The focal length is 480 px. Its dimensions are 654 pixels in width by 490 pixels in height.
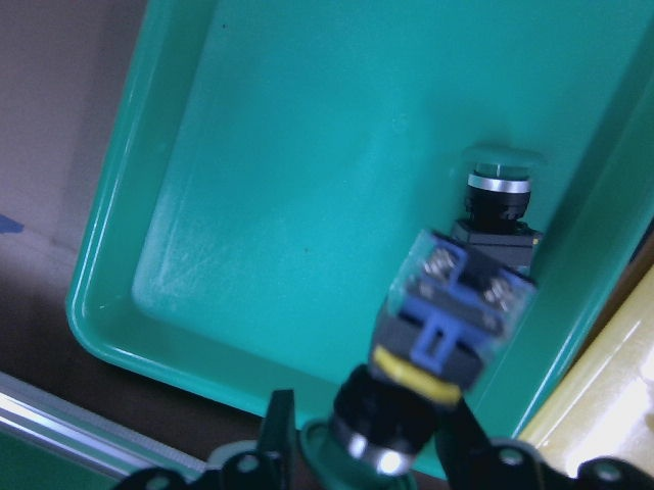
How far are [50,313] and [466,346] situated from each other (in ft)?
0.782

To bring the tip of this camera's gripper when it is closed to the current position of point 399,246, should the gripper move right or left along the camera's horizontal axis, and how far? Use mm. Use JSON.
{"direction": "right", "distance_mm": 26}

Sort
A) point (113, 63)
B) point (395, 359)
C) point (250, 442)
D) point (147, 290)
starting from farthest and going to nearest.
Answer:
point (250, 442), point (147, 290), point (113, 63), point (395, 359)

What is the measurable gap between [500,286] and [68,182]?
0.223 m

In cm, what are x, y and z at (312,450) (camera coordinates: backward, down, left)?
(-14.7, 6.4, 0.5)

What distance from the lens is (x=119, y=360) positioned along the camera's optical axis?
0.808ft

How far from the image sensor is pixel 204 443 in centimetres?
28.9

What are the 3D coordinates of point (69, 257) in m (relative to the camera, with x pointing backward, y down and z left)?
(-0.261, 0.007, 0.143)

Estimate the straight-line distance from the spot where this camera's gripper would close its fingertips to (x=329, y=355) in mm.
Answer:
111

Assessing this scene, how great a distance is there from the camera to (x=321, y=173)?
0.245m

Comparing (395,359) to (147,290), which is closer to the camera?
(395,359)

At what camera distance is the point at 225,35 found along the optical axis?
228 millimetres

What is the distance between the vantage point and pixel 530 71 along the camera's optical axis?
232mm

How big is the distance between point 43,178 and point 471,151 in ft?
0.729

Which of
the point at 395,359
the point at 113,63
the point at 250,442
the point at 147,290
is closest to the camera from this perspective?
the point at 395,359

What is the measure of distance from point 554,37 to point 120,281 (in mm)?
250

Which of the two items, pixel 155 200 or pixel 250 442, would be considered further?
pixel 250 442

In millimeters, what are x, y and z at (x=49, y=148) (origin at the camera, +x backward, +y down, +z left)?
(-247, -50, 145)

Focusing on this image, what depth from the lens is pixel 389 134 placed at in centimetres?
24.0

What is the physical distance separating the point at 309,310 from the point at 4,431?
5.92 inches

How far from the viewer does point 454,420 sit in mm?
134

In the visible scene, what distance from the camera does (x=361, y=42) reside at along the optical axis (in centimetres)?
22.9

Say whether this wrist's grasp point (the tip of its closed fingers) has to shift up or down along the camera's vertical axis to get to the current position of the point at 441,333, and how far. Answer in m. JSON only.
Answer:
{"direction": "up", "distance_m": 0.032}

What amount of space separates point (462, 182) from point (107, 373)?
8.98 inches

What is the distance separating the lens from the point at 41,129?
0.801 feet

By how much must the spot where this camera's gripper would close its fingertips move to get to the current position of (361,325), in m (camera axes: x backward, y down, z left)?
(-0.106, -0.013, -0.006)

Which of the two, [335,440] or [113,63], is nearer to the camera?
[335,440]
